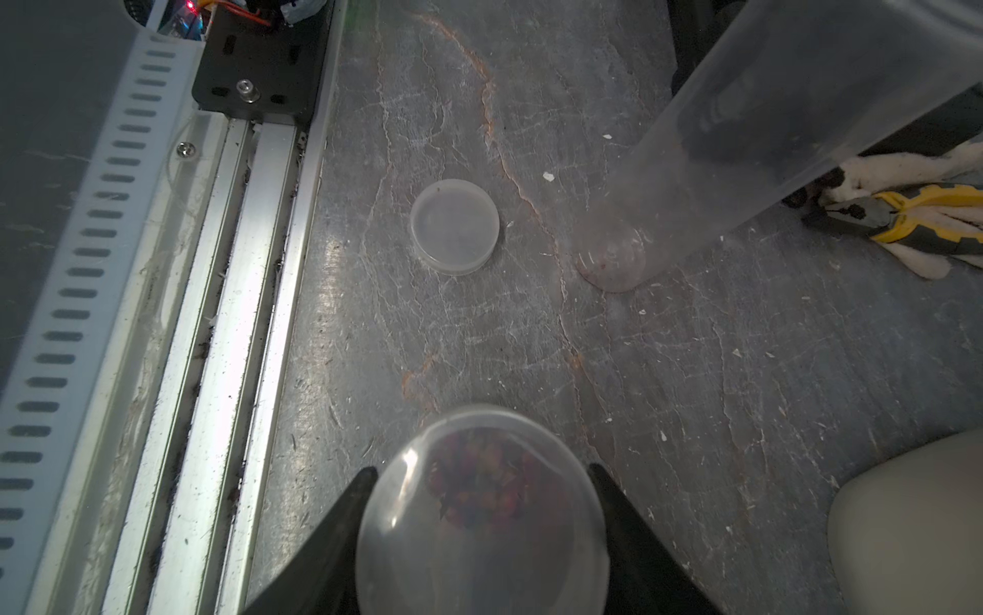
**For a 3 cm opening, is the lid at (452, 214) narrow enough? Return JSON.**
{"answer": false}

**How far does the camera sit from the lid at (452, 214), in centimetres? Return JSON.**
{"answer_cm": 21.4}

